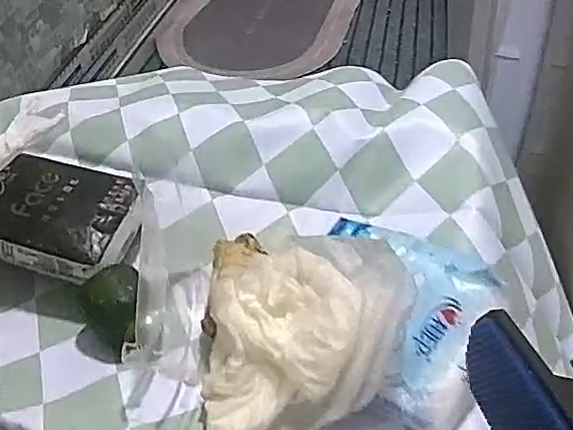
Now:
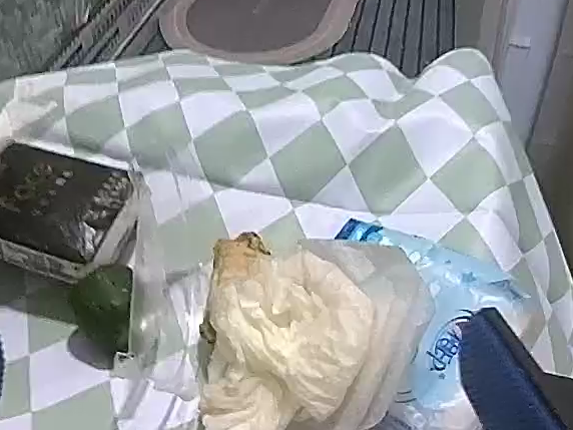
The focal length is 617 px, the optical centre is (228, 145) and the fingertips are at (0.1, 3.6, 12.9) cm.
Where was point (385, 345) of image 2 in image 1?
[373, 328]
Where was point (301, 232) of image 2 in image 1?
[294, 230]
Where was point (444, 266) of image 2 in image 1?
[428, 258]
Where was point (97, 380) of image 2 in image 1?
[105, 373]
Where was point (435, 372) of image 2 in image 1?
[421, 356]
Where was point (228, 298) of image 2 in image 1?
[227, 291]
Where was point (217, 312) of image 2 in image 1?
[217, 305]
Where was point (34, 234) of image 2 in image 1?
[44, 238]
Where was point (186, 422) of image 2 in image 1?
[190, 409]
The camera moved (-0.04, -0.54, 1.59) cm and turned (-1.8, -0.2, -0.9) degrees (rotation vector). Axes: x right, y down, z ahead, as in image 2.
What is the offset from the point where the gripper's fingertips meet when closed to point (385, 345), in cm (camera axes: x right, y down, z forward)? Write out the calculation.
Match in image 1: (373, 328)
Lens distortion: large, but it has little effect on this depth
With the camera's turn undone = (373, 328) rotated by (1.8, 0.2, 0.9) degrees = (371, 309)
Disparity in y = 309 - 345 = -36 px
Pixels from centre = 309 - 145 = 164 px
Depth = (focal length * move down - pixels from centre * move ahead) / disparity = (617 * (-0.54) - 164 * 1.59) / (-36) = (-333.18 - 260.76) / (-36) = -593.94 / (-36) = 16.5 cm
Right of the camera: about 4.4 cm
Down from the camera: about 5.7 cm
Offset = (right, down, depth) - fingertips = (4.4, 5.7, 16.5) - (0.1, 3.6, 12.9) = (4.3, 2.1, 3.6) cm
Between the fingers? no
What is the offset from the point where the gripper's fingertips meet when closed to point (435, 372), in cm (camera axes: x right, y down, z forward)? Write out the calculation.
Match in image 1: (421, 356)
Lens distortion: too large to triangulate
Depth: about 15.8 cm
Right of the camera: about 5.8 cm
Down from the camera: about 6.4 cm
Offset = (right, down, depth) - fingertips = (5.8, 6.4, 15.8) - (0.1, 3.6, 12.9) = (5.7, 2.8, 2.9) cm
Between the fingers? no
